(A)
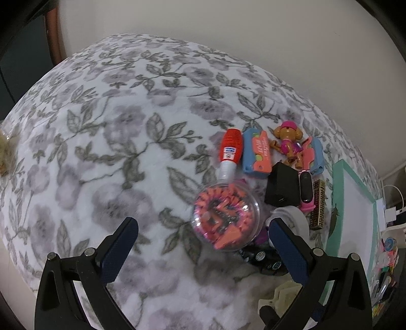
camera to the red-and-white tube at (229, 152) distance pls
18.2 cm

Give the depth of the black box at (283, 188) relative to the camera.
16.7 cm

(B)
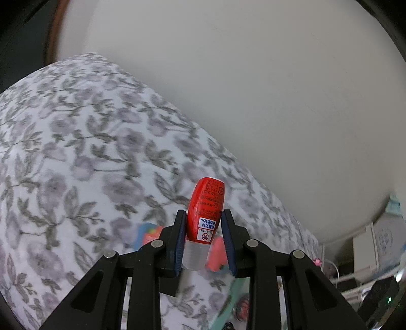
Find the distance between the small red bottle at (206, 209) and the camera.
11.2 cm

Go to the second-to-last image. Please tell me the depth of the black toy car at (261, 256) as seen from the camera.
12.8 cm

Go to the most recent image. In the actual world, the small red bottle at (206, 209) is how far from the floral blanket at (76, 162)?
25.0 cm

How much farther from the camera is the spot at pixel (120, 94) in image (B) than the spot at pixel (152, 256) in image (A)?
20.1 cm

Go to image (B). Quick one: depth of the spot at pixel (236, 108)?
38.0 cm

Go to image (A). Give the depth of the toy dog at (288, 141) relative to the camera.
20.8 cm

